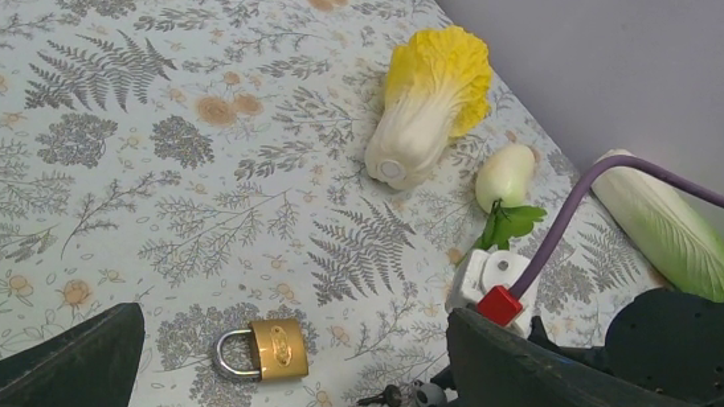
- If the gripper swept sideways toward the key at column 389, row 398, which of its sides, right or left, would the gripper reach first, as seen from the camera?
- left
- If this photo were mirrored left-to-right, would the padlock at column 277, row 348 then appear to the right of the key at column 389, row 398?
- yes
